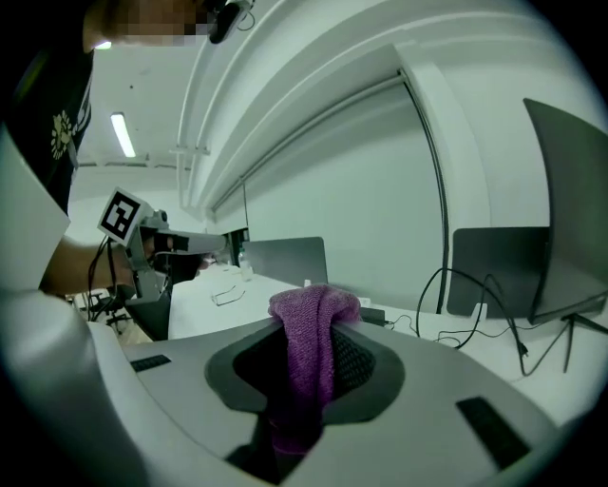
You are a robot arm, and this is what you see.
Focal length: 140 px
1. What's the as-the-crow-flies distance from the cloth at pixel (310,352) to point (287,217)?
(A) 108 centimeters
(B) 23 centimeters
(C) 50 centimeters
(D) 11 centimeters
A
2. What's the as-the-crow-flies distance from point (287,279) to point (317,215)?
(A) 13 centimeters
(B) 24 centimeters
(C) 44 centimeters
C
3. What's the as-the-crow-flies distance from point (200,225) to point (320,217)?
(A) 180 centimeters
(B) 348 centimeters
B
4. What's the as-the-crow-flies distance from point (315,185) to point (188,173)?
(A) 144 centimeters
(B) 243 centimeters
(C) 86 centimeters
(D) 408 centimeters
D
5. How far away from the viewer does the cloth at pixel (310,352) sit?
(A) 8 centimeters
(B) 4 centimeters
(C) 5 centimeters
A
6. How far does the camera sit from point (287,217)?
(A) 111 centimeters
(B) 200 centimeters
A
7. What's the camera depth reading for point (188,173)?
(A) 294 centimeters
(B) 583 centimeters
A
